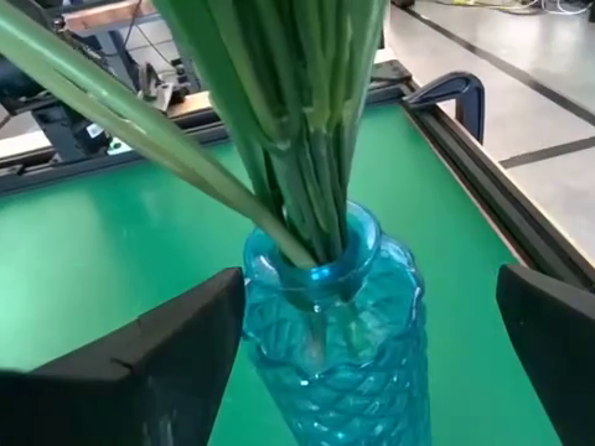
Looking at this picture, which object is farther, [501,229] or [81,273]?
[81,273]

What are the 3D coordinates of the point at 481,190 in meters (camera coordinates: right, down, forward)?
(0.135, -0.024, 0.284)

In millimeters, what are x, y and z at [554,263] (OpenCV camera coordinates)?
(149, 23, 219)

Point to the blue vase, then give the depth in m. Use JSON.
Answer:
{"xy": [330, 333], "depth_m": 0.106}

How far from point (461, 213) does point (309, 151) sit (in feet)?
0.754

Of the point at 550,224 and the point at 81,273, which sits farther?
the point at 81,273

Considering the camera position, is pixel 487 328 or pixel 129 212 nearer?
pixel 487 328

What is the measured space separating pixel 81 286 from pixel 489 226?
30.5 cm

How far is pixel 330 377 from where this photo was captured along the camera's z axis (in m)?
0.107

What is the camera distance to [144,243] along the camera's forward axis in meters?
0.345

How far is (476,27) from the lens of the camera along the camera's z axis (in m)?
2.855

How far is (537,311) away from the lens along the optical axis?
84 millimetres

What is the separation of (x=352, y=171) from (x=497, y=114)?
185.4 cm

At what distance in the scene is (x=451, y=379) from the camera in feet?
0.637

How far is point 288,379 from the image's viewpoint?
111 millimetres

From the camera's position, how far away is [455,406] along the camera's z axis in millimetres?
184

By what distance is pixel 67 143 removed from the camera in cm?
44.7

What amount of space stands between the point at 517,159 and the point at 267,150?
1783 mm
